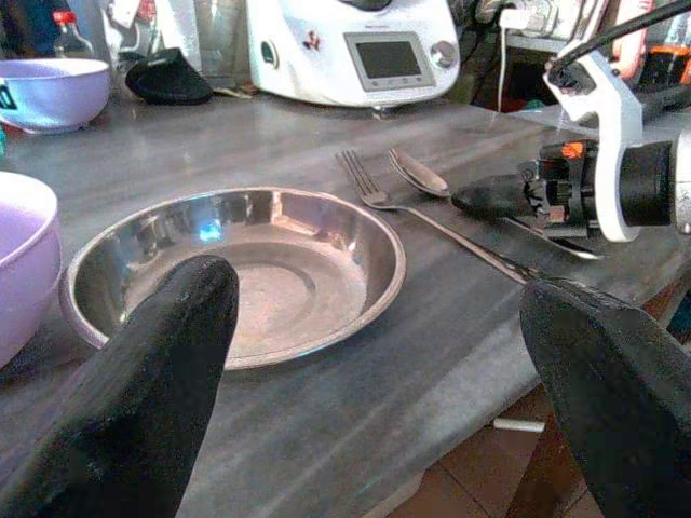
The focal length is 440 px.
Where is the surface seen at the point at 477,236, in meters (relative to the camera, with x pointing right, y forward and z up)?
(0.093, 0.322, 0.016)

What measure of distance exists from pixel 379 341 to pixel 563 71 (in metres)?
0.181

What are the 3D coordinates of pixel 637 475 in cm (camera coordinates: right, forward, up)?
(4.2, 6.5, -3.2)

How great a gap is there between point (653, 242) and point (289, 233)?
0.880ft

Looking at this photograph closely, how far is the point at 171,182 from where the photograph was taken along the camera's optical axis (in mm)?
386

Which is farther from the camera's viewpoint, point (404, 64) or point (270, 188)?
point (404, 64)

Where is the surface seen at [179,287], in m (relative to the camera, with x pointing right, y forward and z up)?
(-0.031, 0.080, -0.005)

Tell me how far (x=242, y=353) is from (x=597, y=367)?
170 millimetres

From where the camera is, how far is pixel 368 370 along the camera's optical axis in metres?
0.208

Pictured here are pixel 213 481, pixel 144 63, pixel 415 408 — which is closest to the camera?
pixel 213 481

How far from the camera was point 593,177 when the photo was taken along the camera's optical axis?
26.0 centimetres

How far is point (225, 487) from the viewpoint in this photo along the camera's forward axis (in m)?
0.159

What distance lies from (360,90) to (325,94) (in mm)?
46

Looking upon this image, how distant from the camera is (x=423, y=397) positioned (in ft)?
0.645

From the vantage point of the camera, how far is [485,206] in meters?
0.328

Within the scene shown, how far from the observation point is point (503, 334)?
9.20 inches

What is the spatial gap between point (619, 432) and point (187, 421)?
0.069m

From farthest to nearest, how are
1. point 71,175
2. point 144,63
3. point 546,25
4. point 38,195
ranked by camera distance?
point 546,25, point 144,63, point 71,175, point 38,195

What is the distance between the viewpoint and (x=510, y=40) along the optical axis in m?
0.858

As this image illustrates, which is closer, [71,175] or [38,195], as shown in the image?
[38,195]

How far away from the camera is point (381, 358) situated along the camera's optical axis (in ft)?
0.704

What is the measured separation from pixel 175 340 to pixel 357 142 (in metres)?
0.461

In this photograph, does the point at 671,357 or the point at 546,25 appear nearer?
the point at 671,357
